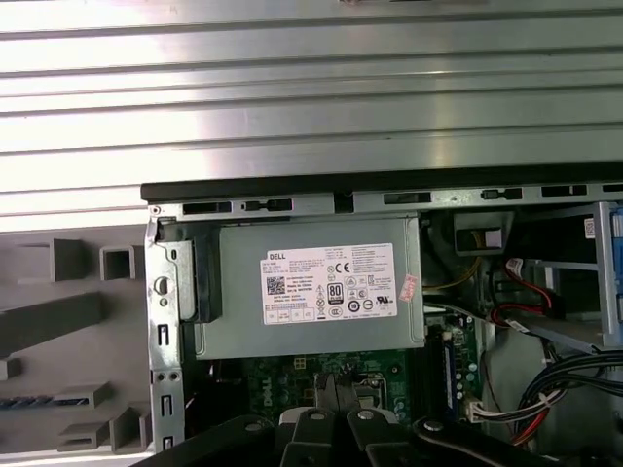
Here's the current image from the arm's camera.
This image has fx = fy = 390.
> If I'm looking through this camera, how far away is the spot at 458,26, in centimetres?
It's about 39.1cm away.
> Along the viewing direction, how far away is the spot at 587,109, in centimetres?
39.1cm or so.
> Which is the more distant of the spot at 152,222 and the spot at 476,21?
It would be the spot at 476,21.
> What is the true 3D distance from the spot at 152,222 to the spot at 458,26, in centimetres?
About 36.4cm, straight-line.
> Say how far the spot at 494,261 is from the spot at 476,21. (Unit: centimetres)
Around 24.5cm, point to point.
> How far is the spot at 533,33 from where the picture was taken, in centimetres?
It's about 39.2cm away.
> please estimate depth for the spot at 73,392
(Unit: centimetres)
It's about 35.1cm away.
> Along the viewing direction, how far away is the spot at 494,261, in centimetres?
The spot at 494,261 sits about 37.1cm away.
